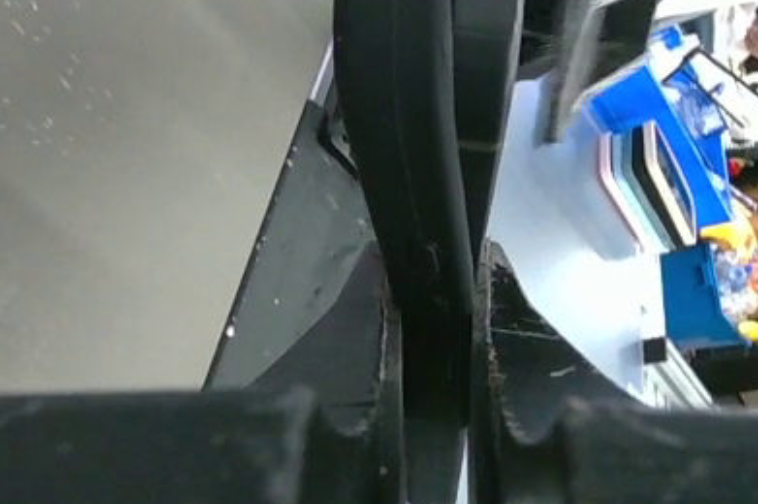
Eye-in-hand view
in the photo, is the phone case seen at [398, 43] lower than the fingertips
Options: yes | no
no
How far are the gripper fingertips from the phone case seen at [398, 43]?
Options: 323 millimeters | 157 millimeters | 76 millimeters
76 millimeters
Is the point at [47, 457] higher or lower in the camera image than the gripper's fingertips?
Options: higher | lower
lower
